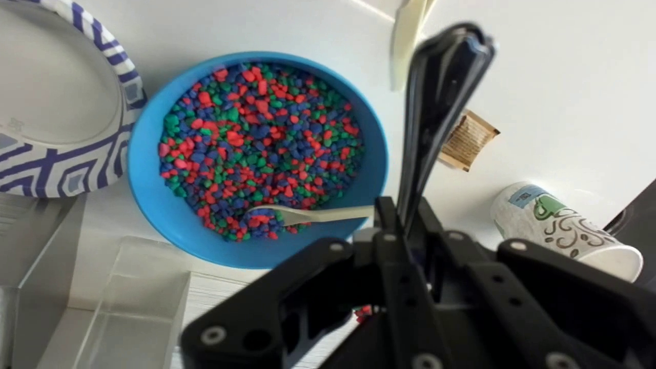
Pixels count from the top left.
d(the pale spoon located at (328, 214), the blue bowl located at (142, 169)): 0.134 meters
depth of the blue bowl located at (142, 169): 0.250 meters
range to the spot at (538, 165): 0.384 meters
